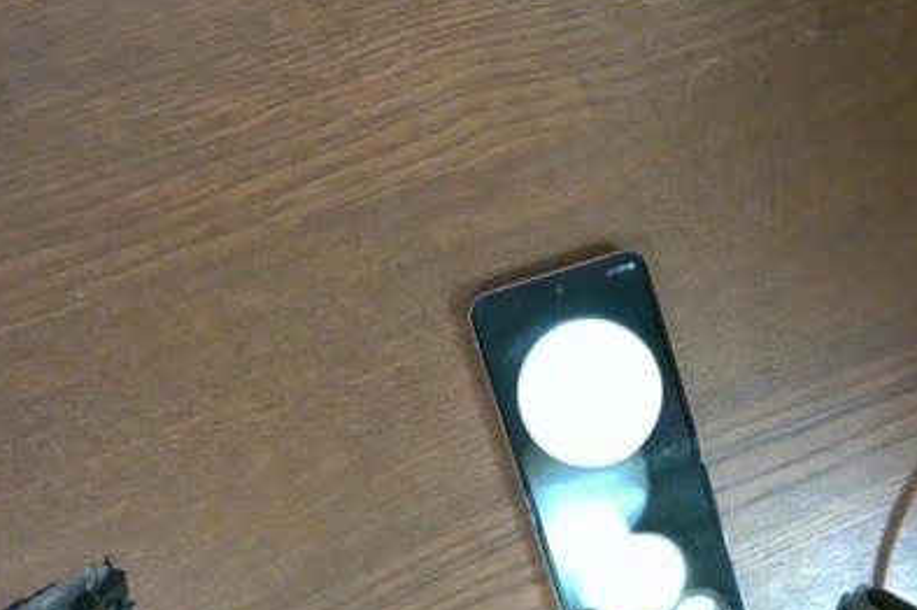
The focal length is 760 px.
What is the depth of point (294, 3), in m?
0.277
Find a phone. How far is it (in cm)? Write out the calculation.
Position in the image: (610, 476)
Edges: (530, 502), (697, 450)
Size in pixels = √((697 - 530)² + (502 - 450)²) = 175 px
Actual size ≈ 6.8 cm
Depth = focal length × actual size / size in pixels = 760 × 6.8 / 175 = 29.5 cm
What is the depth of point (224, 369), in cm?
27.4
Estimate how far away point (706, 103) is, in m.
0.301
